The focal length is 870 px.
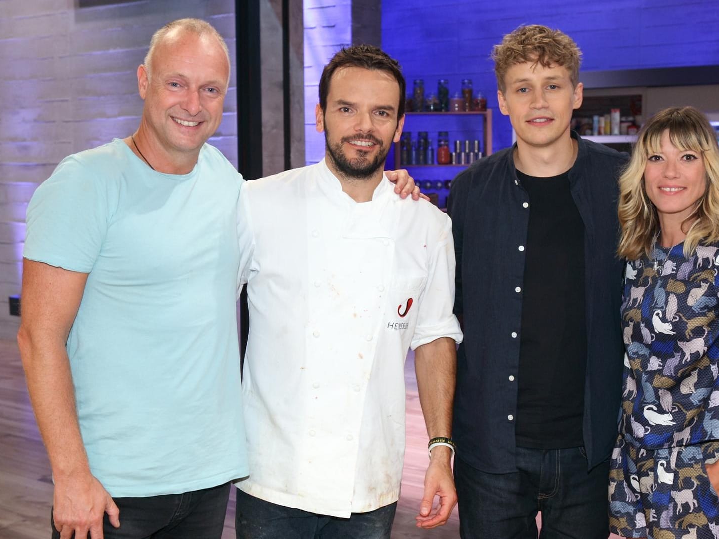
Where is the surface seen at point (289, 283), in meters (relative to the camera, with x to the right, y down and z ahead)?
(-0.15, 0.03, 1.85)

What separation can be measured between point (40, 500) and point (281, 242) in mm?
2530

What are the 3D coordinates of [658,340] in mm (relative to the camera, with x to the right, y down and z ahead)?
(659, 157, 1900)

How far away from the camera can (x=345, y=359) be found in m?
1.82

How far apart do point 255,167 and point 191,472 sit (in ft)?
13.2

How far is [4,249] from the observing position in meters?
7.51

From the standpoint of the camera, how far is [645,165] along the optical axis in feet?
6.59

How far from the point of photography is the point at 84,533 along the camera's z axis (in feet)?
5.22

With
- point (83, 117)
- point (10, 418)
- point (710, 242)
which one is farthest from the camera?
point (83, 117)

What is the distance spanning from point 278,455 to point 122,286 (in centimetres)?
48

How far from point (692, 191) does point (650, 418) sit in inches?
20.3

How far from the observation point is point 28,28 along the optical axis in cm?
717

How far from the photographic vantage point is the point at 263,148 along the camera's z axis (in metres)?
5.61

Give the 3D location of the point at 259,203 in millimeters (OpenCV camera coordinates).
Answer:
(-214, -141, 1880)

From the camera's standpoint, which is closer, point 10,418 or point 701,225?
point 701,225

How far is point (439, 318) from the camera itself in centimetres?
200

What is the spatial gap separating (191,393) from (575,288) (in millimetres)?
919

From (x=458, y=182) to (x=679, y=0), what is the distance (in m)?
6.26

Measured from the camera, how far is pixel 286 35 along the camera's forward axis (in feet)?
18.3

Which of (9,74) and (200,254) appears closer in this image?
(200,254)

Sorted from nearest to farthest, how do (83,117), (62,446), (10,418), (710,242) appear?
(62,446), (710,242), (10,418), (83,117)

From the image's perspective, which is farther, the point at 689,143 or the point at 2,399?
the point at 2,399

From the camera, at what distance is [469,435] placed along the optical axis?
6.88ft
